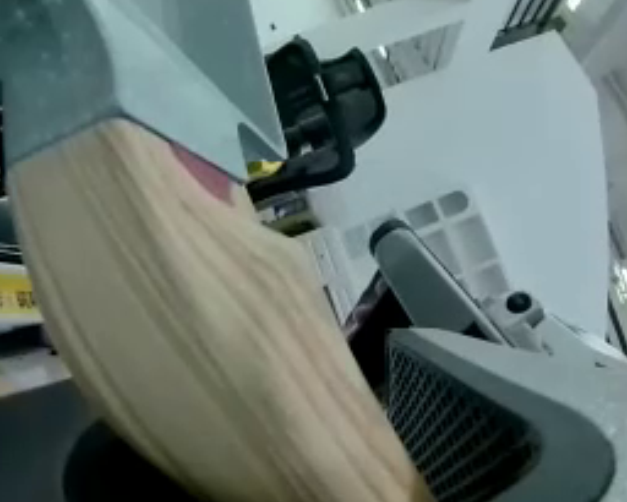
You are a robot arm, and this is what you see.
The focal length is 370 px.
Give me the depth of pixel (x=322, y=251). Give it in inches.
104.8 inches

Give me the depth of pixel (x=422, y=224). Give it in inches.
113.7 inches

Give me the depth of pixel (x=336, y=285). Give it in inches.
104.1 inches

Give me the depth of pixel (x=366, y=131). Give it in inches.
40.8 inches

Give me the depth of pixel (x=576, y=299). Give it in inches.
110.9 inches

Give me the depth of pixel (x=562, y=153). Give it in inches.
111.9 inches

